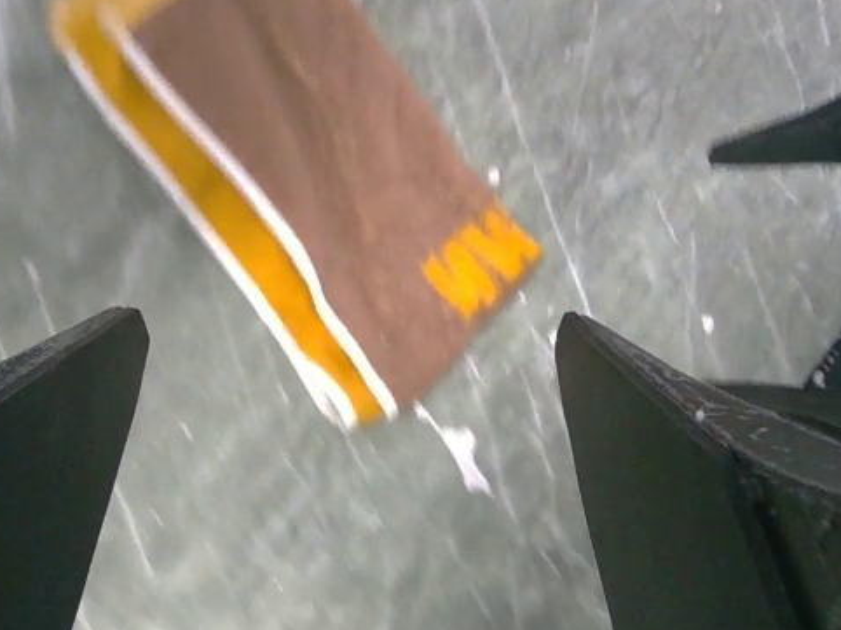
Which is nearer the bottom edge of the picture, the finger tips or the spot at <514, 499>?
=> the spot at <514, 499>
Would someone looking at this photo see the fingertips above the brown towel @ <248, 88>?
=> no
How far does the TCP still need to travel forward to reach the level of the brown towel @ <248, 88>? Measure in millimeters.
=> 200 millimeters
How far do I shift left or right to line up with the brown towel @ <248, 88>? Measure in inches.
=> 2.3 inches to the left
